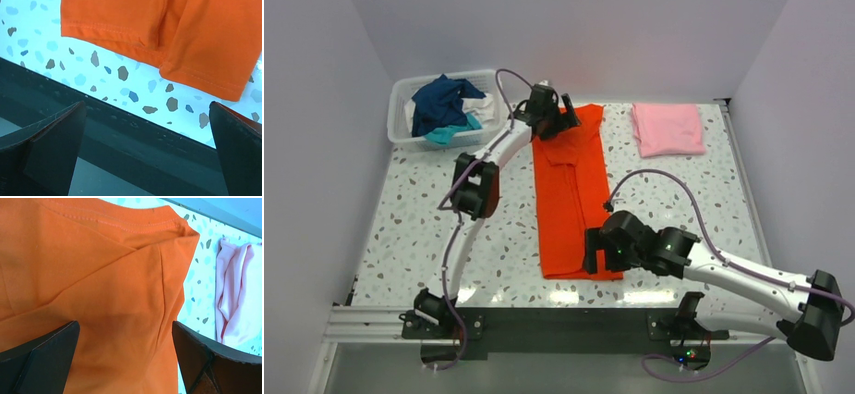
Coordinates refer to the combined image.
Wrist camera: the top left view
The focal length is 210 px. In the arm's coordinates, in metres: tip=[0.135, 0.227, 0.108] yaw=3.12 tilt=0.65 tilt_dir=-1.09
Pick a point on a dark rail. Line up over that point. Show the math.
Dark rail: pixel (107, 127)
Where the gripper would land: (176, 75)
Gap right in the image ≈ -0.096 m
Gap up in the image ≈ -0.089 m
Image right, in the arm's axes = (cos(yaw), sin(yaw)) = (cos(3.12), sin(3.12)) = (-1.000, 0.022)
Image up, in the arm's axes = (-sin(yaw), cos(yaw)) = (-0.022, -1.000)
Move = gap right × image right + gap up × image up = -0.096 × (-1.000, 0.022) + (-0.089) × (-0.022, -1.000) = (0.098, 0.087) m
Target = tip + move = (0.135, 0.227) + (0.098, 0.087) = (0.233, 0.314) m
Distance to move = √(0.098² + 0.087²) = 0.131 m
Lined up before the move (within 0.02 m)? 0.131 ≥ 0.02, so no
